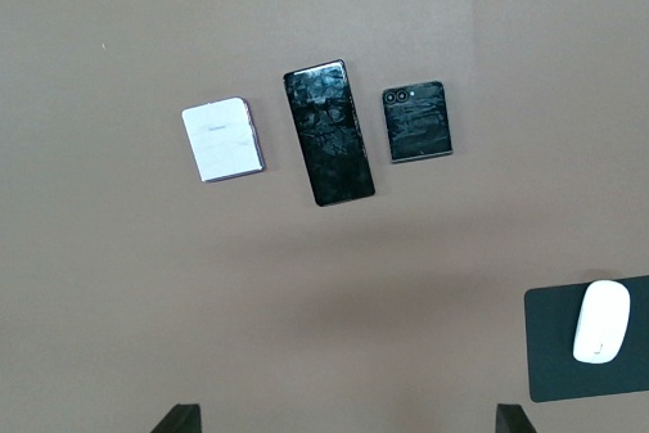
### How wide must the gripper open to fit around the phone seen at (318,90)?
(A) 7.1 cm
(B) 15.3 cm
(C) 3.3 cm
A

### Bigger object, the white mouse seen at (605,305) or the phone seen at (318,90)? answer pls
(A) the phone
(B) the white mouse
A

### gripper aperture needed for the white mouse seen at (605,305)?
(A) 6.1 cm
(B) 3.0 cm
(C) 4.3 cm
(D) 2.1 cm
A

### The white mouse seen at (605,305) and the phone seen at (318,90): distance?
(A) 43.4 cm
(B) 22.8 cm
A

